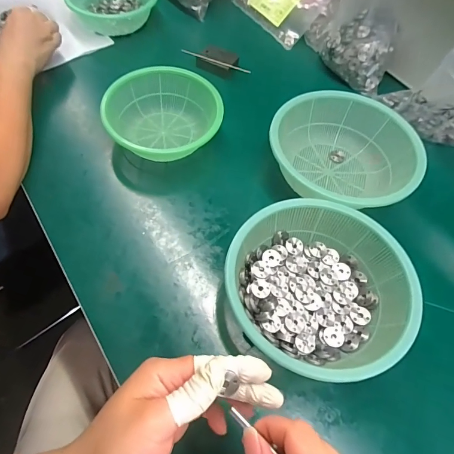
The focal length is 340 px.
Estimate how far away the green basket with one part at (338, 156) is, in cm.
46.1
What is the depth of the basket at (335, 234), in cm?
37.3
